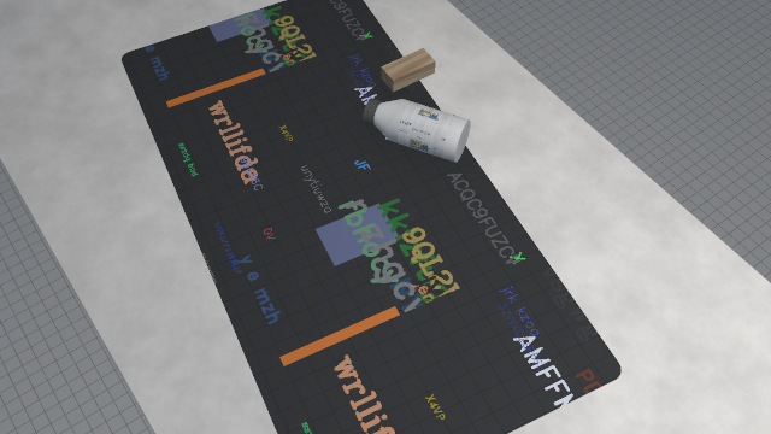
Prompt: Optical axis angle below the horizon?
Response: 56°

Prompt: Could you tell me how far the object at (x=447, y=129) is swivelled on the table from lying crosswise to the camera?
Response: 24°

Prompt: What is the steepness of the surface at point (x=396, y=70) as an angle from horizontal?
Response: 1°

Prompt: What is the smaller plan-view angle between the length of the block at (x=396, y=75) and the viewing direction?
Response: 60°

